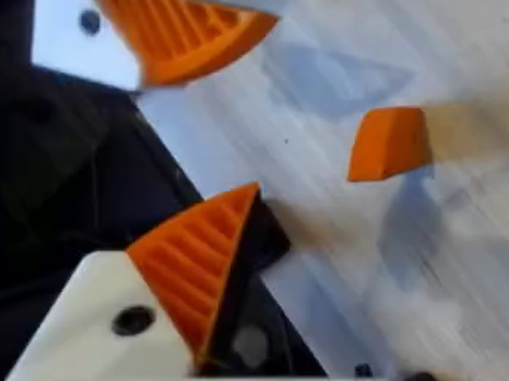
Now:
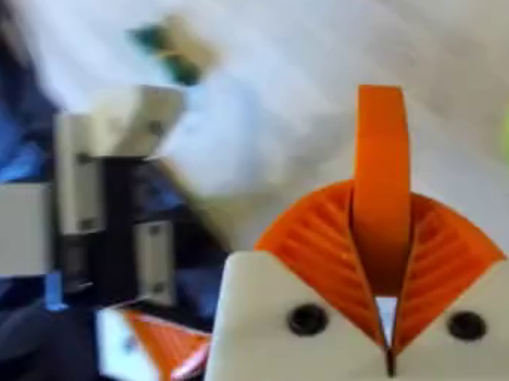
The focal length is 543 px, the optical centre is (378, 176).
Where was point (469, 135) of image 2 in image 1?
out of view
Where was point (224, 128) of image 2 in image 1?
out of view
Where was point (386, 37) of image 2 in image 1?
out of view
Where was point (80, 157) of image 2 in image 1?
out of view
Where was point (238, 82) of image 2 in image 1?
out of view
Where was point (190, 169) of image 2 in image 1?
out of view
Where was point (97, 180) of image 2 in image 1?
out of view
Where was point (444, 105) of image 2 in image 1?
out of view
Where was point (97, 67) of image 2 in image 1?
out of view
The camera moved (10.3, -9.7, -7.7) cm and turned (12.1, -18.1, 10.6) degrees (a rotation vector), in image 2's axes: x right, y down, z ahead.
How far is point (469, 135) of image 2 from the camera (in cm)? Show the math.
Same point in image 1: out of view, so can't triangulate
Depth by eye: about 37.9 cm
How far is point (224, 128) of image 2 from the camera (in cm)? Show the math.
Same point in image 1: out of view, so can't triangulate
Depth by eye: about 53.8 cm
